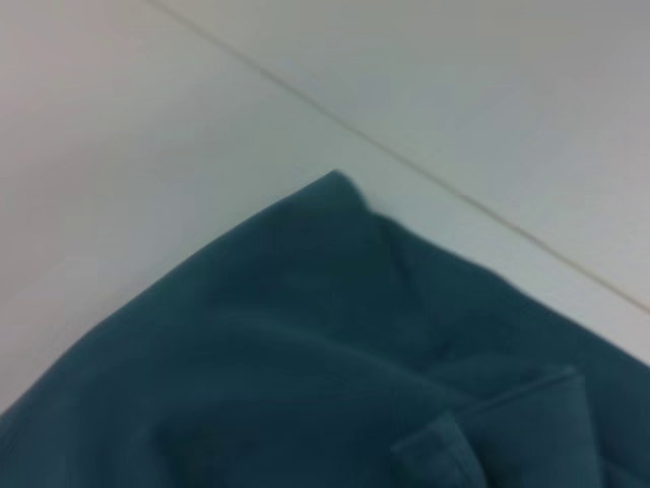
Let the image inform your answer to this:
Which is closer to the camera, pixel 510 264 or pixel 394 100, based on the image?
pixel 510 264

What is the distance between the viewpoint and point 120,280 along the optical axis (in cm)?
27.9

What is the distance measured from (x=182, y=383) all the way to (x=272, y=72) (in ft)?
0.685

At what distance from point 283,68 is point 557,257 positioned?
0.644 ft

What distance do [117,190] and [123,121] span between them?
0.051 metres

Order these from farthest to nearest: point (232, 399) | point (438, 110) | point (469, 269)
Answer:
point (438, 110) → point (469, 269) → point (232, 399)

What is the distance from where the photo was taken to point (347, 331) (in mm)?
276

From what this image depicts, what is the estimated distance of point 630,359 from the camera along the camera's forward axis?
0.283 meters

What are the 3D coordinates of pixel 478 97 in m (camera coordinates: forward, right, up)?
(0.387, 0.093, 0.093)

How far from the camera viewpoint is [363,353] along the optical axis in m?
0.268

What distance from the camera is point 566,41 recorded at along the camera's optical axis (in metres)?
0.435

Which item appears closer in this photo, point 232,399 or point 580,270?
point 232,399

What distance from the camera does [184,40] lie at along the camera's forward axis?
38.7 centimetres

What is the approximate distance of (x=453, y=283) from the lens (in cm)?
29.7

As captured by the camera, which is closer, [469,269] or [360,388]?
[360,388]

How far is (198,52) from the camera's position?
1.251ft

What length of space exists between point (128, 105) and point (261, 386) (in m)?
0.187

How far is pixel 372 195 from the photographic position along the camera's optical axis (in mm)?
327

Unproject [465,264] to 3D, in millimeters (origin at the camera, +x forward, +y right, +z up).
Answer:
(304, 66, -9)

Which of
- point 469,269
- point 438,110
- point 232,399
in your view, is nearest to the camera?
point 232,399

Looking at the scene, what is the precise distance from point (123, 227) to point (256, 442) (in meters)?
0.123

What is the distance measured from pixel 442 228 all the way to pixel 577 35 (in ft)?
0.717

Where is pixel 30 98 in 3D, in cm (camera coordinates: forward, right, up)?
(34.2, -16.5, 8.1)
